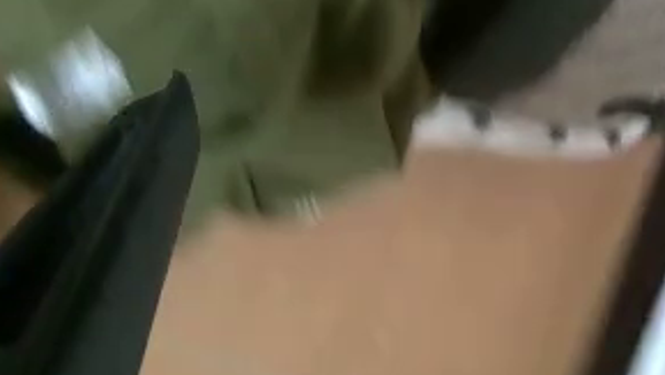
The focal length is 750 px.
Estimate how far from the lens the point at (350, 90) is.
0.236 m
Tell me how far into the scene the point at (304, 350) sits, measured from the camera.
0.722 m
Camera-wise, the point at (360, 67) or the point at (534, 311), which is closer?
the point at (360, 67)
